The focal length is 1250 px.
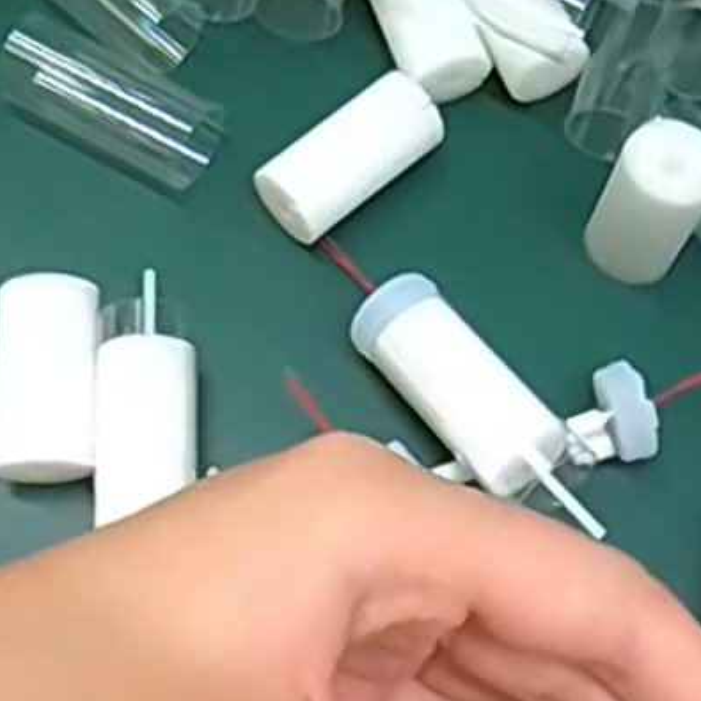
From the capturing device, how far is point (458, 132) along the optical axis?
0.975ft

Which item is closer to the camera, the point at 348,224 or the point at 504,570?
the point at 504,570

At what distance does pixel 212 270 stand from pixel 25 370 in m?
0.05

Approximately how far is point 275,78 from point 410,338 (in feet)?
0.27

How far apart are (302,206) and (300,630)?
13.3 cm

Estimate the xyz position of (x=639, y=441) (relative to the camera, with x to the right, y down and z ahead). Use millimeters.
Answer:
(60, 19, 261)

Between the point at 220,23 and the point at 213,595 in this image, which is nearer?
the point at 213,595

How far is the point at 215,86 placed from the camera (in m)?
0.30

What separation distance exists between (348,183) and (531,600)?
0.436 ft

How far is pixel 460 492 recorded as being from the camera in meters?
0.17

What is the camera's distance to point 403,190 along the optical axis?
0.959 ft

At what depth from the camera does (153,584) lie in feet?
0.52

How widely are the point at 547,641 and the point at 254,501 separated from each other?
44 mm

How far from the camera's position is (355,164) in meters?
0.28

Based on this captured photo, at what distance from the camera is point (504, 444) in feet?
0.81

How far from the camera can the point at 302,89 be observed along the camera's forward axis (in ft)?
0.99

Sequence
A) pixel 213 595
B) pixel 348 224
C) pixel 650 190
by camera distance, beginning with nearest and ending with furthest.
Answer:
pixel 213 595
pixel 650 190
pixel 348 224

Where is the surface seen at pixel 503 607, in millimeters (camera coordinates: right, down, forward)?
(20, 34, 165)

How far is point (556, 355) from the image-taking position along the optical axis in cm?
29.2

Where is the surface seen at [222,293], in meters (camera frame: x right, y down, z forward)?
(-0.030, -0.013, 0.290)

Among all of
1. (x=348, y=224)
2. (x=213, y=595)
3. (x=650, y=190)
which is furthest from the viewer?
(x=348, y=224)

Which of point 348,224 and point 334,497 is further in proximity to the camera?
point 348,224
